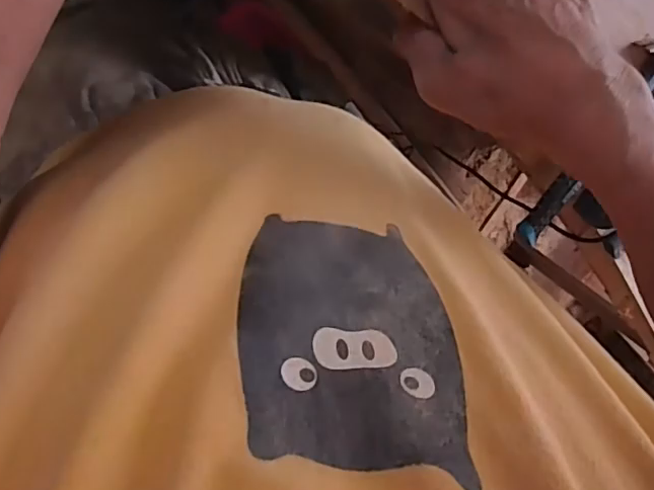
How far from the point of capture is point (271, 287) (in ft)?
0.692

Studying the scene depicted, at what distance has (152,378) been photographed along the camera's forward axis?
0.549ft

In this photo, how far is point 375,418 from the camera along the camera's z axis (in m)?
0.178

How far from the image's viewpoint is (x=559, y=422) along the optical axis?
0.188 metres

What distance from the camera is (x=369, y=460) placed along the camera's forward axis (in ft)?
0.551

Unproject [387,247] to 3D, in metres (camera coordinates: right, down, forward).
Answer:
(0.023, 0.001, 0.242)

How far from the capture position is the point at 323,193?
0.856ft

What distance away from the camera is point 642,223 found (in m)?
0.293

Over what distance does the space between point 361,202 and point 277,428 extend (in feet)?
0.390

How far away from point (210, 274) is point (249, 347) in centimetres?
3.2

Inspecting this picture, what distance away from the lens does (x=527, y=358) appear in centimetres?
21.1

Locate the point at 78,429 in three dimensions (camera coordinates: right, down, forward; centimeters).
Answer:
(-6.5, 4.9, 15.0)

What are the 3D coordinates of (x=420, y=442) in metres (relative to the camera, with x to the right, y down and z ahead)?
(0.026, 0.057, 0.171)

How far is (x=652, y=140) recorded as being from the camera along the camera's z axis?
0.882 ft
